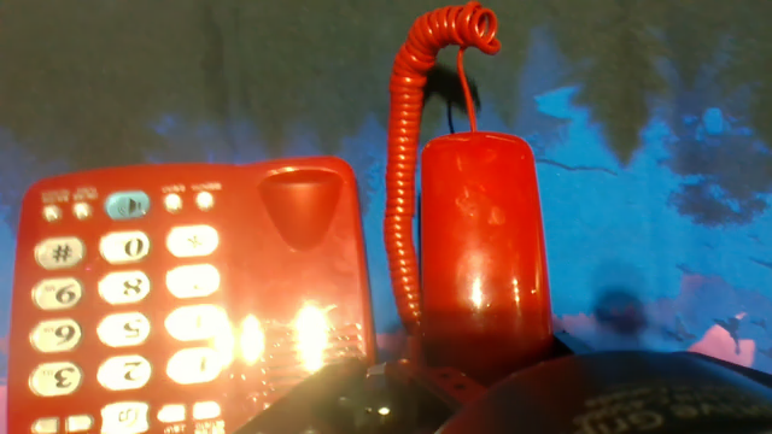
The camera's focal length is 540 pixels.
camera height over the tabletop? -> 0.293 metres
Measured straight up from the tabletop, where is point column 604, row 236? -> 0.000 metres
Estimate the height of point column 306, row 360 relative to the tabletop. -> 0.039 metres
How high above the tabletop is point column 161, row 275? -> 0.036 metres
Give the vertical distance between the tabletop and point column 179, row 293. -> 0.037 metres
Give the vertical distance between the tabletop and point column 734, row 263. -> 0.000 metres
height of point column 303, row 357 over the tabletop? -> 0.039 metres
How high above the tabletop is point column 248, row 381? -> 0.042 metres
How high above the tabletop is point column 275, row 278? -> 0.033 metres
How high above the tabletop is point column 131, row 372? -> 0.043 metres
